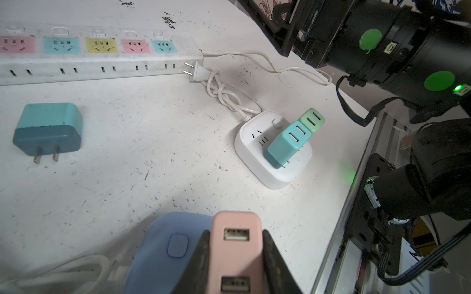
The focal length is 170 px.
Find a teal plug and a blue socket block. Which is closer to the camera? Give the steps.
Teal plug: pixel (285, 145), depth ≈ 18.1 cm
Blue socket block: pixel (163, 244), depth ≈ 13.5 cm
Compare the depths: 13.5 < 18.1
Closer: blue socket block
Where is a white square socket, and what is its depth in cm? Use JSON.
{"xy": [280, 175], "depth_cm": 20.7}
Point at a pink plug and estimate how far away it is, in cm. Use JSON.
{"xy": [235, 251], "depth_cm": 7.7}
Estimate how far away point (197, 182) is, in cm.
20.1
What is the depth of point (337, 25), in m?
0.131
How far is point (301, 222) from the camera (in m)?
0.215
